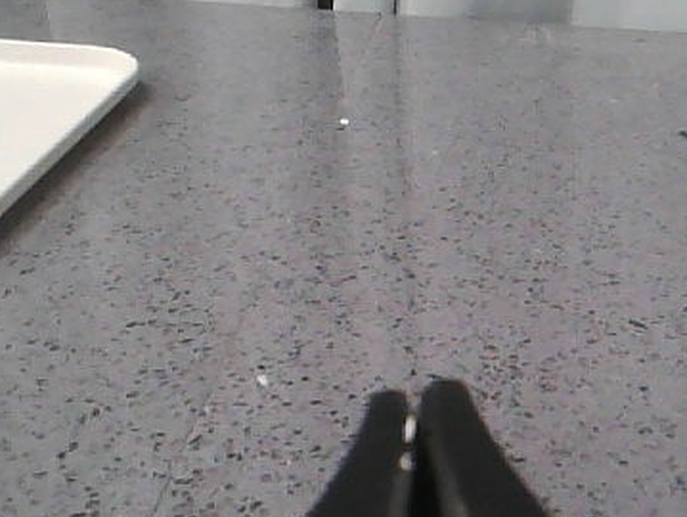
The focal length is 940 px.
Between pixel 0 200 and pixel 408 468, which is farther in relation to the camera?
pixel 0 200

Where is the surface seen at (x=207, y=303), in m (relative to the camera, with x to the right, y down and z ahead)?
(-0.042, 0.014, 0.299)

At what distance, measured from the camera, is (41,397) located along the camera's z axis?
26.0cm

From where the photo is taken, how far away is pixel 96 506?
225 millimetres

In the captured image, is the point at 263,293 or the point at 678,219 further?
the point at 678,219

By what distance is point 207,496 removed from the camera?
22.8 cm

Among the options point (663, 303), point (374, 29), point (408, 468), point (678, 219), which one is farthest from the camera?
point (374, 29)

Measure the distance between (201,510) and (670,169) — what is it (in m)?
0.26

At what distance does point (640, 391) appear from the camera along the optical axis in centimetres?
26.2

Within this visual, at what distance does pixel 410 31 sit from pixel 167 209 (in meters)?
0.27

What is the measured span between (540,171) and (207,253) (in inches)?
5.87

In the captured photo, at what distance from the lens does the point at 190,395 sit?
0.26 metres

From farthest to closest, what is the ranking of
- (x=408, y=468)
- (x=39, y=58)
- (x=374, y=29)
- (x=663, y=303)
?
(x=374, y=29)
(x=39, y=58)
(x=663, y=303)
(x=408, y=468)

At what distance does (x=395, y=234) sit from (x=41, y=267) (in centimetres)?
12.0

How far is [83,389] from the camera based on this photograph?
26.2 cm

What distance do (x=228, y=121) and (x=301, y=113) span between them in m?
0.04

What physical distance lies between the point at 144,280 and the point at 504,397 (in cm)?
12.4

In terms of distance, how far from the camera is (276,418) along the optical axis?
9.93 inches

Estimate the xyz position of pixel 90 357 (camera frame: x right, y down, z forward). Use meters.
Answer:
(-0.071, 0.027, 0.275)

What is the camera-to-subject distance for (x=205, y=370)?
10.63 inches

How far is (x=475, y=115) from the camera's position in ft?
1.47

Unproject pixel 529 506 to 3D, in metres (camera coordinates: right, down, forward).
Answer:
(0.017, 0.022, 0.085)

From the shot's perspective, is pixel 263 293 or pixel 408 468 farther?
pixel 263 293
